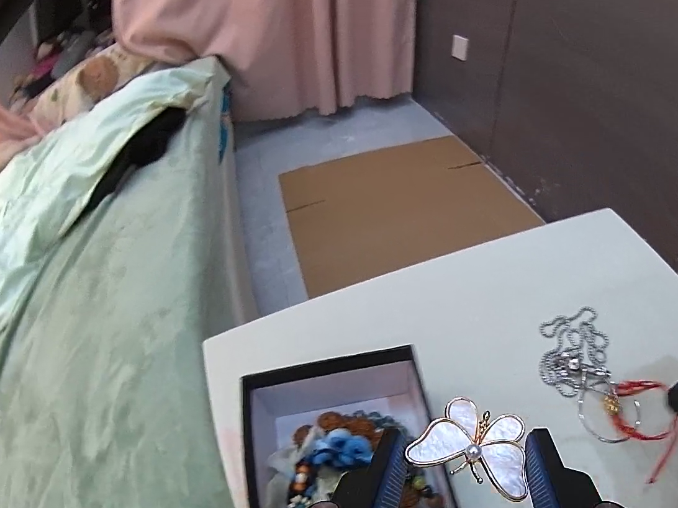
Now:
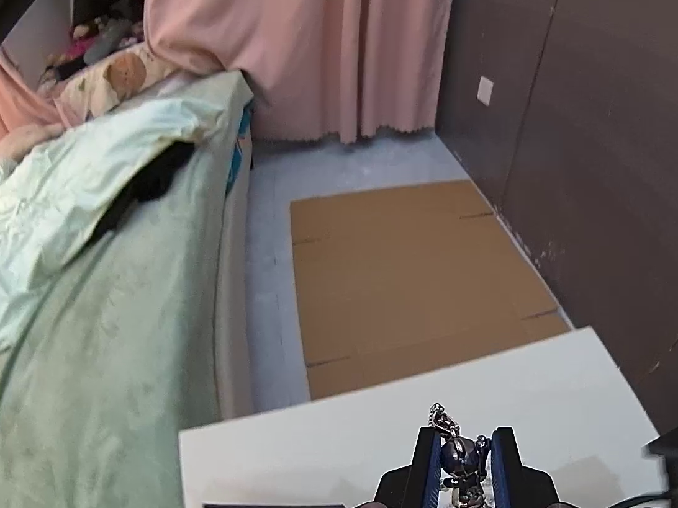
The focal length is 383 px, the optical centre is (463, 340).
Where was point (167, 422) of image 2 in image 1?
[188, 337]
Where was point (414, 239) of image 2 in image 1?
[408, 192]
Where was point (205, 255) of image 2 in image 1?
[210, 203]
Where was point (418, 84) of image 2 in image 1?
[391, 51]
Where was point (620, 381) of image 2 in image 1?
[648, 250]
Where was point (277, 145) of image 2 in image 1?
[258, 126]
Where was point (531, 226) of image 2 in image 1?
[522, 168]
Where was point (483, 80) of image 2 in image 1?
[457, 38]
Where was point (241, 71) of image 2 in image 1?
[216, 55]
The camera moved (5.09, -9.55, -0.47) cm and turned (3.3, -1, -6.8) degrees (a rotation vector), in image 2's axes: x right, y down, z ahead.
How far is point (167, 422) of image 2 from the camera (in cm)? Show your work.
In image 1: (188, 337)
Lens distortion: too large to triangulate
Estimated depth ≈ 28.9 cm
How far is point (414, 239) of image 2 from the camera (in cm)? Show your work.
In image 1: (408, 192)
Lens distortion: too large to triangulate
Estimated depth ≈ 115.3 cm
